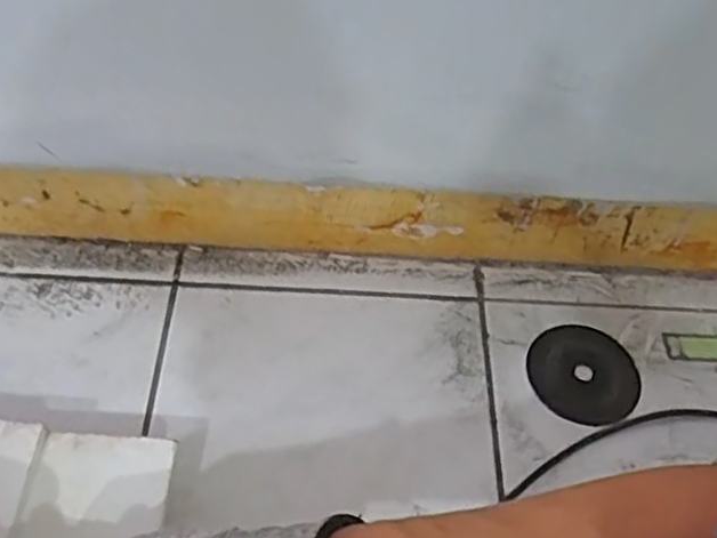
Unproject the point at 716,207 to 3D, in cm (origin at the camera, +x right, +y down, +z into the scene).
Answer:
(33.4, -5.8, 70.0)

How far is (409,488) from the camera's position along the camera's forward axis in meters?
0.619

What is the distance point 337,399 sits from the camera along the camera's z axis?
2.172ft

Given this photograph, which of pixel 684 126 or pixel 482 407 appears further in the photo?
pixel 482 407

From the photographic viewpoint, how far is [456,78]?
58.8cm

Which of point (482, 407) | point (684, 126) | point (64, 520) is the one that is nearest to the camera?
point (64, 520)

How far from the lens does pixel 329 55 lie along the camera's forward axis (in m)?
0.591

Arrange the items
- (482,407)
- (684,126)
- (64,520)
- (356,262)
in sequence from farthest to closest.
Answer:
(356,262) → (482,407) → (684,126) → (64,520)

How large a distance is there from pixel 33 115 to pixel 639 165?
51.6cm

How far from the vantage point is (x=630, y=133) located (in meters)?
0.616

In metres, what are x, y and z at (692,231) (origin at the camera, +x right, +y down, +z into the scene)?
(0.324, -0.037, 0.729)

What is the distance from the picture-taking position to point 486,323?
2.377ft

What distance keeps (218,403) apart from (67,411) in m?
0.127

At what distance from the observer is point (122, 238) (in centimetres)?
74.4

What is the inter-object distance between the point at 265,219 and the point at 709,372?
0.448 metres

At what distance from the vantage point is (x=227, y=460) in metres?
0.621

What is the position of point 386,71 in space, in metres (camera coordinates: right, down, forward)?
(0.022, -0.156, 0.590)

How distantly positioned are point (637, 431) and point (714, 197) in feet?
0.736

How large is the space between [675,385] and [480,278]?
206 millimetres

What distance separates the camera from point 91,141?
638 millimetres

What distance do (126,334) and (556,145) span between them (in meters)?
0.423

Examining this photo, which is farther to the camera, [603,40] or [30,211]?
[30,211]

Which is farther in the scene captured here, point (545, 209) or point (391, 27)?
point (545, 209)
